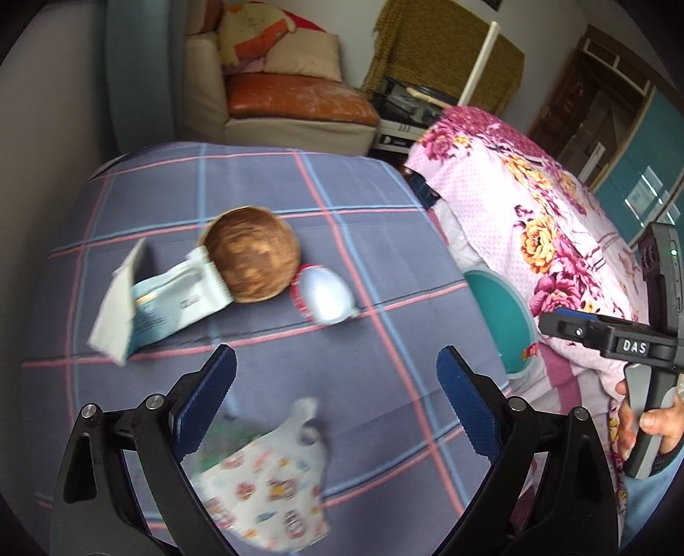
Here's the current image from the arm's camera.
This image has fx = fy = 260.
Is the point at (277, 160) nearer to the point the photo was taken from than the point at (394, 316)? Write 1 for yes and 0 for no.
0
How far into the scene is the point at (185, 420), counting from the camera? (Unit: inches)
2.5
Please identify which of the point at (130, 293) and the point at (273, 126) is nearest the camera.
point at (130, 293)
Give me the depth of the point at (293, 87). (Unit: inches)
35.3
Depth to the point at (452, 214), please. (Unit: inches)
26.1
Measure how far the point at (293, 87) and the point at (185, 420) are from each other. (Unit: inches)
47.3
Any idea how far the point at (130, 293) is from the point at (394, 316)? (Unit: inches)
10.5
